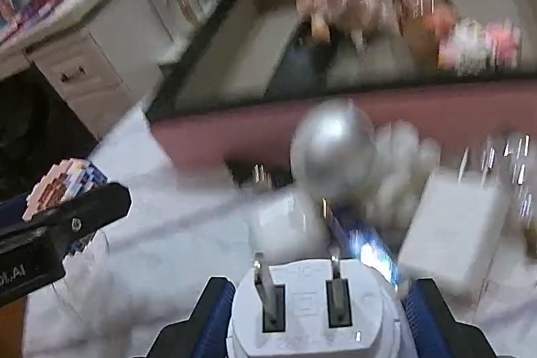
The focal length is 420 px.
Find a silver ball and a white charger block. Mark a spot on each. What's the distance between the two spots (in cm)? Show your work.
Silver ball: pixel (332, 152), depth ≈ 19.5 cm
White charger block: pixel (456, 228), depth ≈ 17.9 cm
Offset in the image plane ≈ 6.5 cm
Depth offset = 19.5 − 17.9 = 1.6 cm
Distance = √(offset in the image plane² + depth offset²) = √(6.5² + 1.6²) = 6.7 cm
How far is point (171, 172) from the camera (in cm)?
30.4
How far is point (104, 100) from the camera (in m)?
1.07
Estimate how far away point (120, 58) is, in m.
0.99
